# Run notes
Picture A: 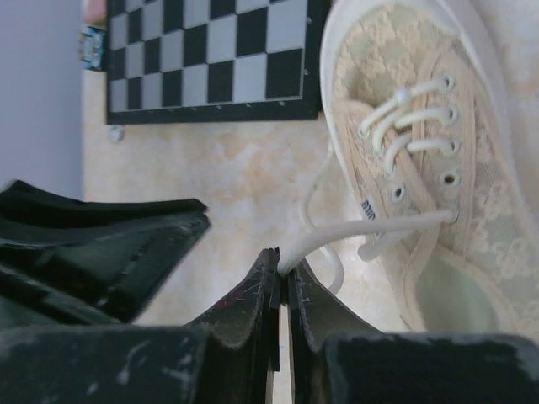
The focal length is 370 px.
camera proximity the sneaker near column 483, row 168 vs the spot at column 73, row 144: the sneaker near column 483, row 168
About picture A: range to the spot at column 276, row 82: 10.9 in
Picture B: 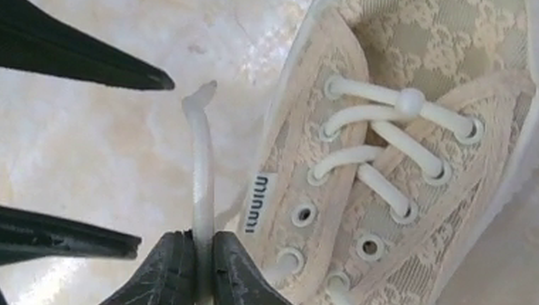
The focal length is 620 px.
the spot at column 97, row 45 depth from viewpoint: 6.9 in
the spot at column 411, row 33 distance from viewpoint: 8.5 in
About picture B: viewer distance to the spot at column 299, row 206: 8.2 in
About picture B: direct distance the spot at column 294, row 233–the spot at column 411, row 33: 3.1 in
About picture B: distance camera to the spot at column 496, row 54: 7.8 in
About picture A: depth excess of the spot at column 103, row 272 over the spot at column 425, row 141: 2.0 in
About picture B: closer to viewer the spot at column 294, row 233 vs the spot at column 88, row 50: the spot at column 88, row 50
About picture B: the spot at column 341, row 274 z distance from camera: 7.9 in
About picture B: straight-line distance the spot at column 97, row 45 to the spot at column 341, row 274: 4.1 in
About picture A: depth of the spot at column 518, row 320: 5.5 in
